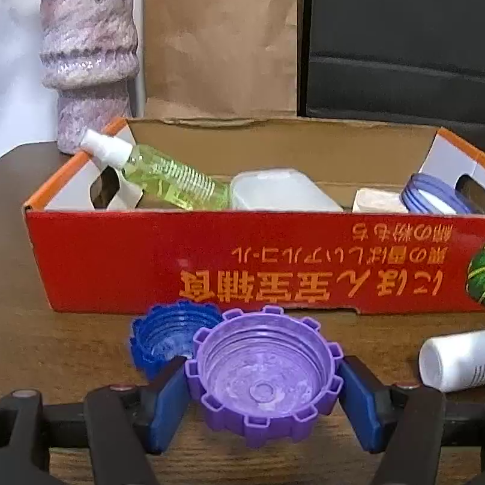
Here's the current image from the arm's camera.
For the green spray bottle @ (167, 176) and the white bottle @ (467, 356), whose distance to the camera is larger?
green spray bottle
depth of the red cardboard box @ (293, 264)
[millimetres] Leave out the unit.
247
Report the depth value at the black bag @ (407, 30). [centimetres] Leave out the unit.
47.3
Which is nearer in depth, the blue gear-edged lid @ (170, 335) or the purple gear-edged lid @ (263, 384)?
purple gear-edged lid
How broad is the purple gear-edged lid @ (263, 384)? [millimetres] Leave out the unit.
50
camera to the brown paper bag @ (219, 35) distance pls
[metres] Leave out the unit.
0.522
